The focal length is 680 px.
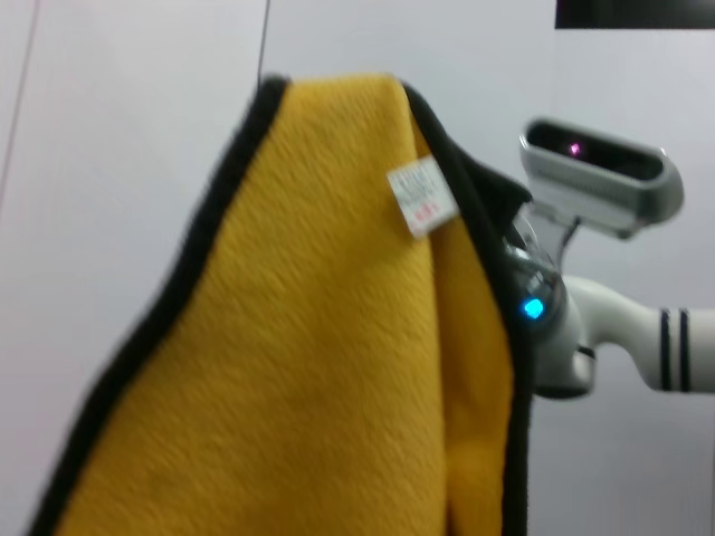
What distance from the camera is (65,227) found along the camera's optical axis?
2.037 feet

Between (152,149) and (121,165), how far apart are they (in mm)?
43

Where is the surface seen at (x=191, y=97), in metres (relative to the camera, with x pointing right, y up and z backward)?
(-0.172, 0.188, -0.742)

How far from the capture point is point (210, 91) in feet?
2.511

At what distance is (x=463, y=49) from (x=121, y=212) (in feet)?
1.478

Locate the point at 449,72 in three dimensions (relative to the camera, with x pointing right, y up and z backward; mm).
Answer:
(120, 241, -828)

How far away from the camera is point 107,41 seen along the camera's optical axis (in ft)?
2.202

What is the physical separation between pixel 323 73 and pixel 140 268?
0.335 metres

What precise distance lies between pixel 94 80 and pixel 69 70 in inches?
0.91

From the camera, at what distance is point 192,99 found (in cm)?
74.3

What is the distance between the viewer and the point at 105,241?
649mm

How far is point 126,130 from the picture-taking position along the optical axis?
0.676 m

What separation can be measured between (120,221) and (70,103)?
0.117 meters

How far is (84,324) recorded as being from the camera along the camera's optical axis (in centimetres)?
62.8

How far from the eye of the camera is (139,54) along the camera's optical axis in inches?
27.32

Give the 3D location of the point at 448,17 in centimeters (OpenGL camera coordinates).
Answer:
(12.1, 31.2, -84.1)

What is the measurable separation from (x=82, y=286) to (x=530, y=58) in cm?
57.4

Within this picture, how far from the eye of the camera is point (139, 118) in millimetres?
688
